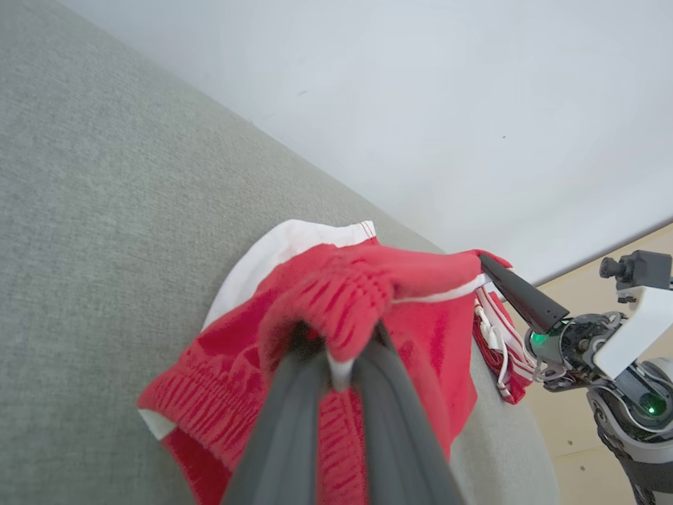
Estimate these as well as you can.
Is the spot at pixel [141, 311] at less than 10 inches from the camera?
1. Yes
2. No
1.
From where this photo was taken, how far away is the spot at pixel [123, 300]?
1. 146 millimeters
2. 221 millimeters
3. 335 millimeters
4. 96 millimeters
1.
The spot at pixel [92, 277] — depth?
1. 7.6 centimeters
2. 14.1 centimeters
2.
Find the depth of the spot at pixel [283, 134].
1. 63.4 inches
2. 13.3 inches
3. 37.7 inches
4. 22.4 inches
4.
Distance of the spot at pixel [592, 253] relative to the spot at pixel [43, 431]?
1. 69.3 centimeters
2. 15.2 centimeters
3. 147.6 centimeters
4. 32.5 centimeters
3.
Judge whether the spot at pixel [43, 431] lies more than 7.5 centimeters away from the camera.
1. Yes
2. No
1.
